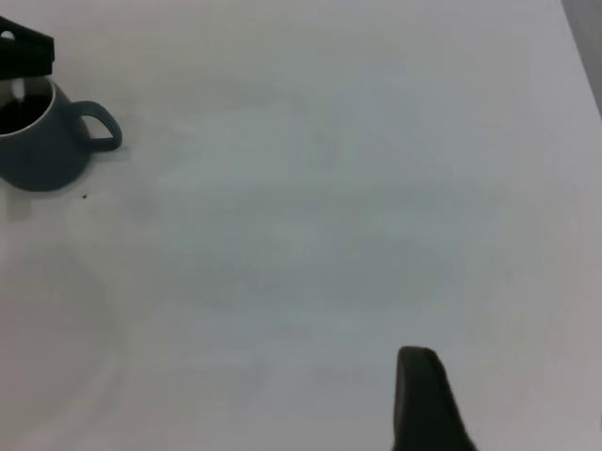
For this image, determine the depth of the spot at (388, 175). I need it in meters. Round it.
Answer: 0.58 meters
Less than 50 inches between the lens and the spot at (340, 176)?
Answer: yes
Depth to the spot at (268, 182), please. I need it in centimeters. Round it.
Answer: 57 centimeters
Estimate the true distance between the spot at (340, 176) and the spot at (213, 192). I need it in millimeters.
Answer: 127 millimeters
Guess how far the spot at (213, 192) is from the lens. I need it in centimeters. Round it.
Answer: 57 centimeters
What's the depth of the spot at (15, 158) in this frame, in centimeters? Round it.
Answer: 52 centimeters
